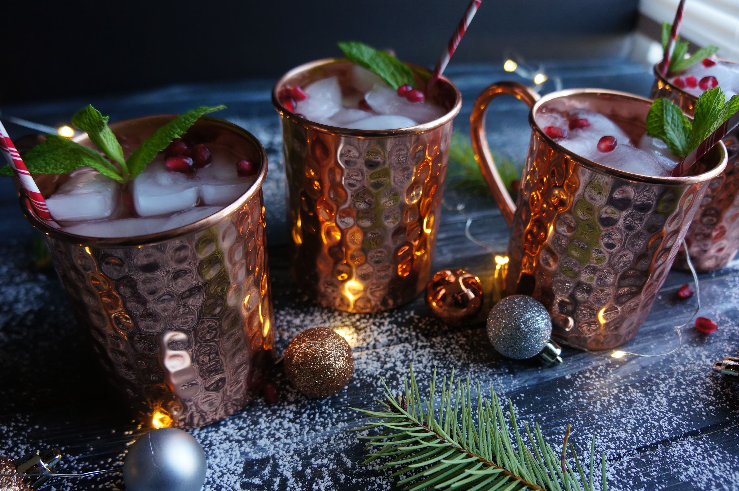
* **how much farther the gold glitter ornament ball seen at <318, 362> is than the hammered copper mug seen at <176, 295>:** 38 millimetres.
* **distance camera to the silver glitter ornament ball seen at <519, 327>:** 298 millimetres.
* **the copper mug rim seen at <167, 232> range from camera:** 233 millimetres.
* **the green herb garnish seen at <379, 64> camera depth:** 328 millimetres.
* **the point at <583, 282> depth:** 298 millimetres.
* **lens-to-ice cube seen at <401, 105> distance:** 325 millimetres.
* **camera range to the point at <700, 328>:** 332 millimetres.
